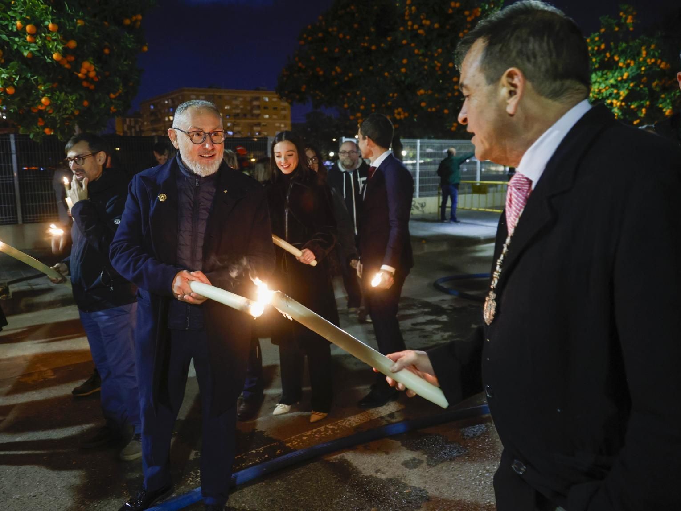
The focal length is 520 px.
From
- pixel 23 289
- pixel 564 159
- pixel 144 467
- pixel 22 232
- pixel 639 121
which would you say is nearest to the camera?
pixel 564 159

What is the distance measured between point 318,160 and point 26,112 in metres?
5.41

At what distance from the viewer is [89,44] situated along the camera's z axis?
7258 mm

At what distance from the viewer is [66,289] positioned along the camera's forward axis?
8443 millimetres

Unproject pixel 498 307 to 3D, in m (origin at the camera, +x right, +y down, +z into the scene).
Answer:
(0.41, 0.13, 1.36)

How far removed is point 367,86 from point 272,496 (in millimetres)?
15319

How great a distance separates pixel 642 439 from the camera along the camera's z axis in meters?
1.06

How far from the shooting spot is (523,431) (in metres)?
1.32

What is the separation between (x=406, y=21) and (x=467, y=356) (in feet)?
50.5

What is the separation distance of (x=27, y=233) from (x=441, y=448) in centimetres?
1131

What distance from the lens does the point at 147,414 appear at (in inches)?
113

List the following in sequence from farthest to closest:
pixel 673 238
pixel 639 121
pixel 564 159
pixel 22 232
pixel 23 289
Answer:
pixel 639 121, pixel 22 232, pixel 23 289, pixel 564 159, pixel 673 238

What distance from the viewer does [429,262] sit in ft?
34.2

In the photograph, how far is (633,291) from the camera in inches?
41.0

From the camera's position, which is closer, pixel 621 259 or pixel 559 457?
pixel 621 259

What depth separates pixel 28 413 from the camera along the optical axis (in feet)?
14.0

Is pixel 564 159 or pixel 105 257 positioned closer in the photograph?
pixel 564 159

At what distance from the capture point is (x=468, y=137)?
22.8m

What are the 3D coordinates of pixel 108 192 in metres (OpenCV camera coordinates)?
(-1.63, -0.44, 3.65)

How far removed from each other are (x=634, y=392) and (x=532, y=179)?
0.55 m

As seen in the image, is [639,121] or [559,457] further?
[639,121]

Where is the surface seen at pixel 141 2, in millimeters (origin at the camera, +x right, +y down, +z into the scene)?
(-3158, -4017, 8262)

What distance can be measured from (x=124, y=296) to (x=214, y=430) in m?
1.34
